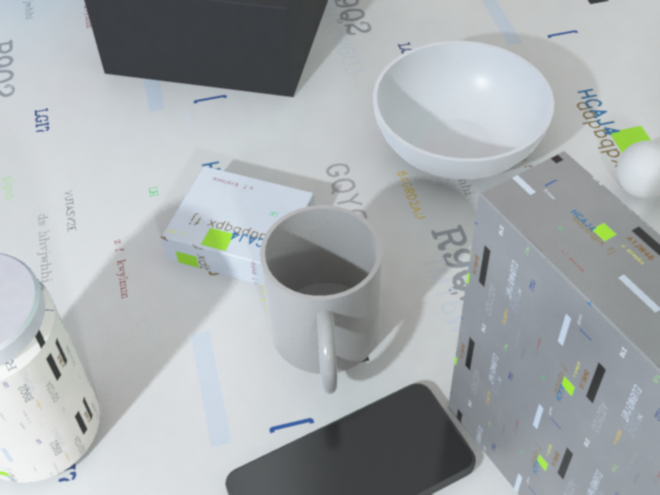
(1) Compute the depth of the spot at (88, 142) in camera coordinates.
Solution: The depth is 74.8cm.
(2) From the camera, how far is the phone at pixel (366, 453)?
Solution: About 55.6cm from the camera.
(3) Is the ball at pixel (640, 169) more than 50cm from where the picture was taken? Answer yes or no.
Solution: Yes.
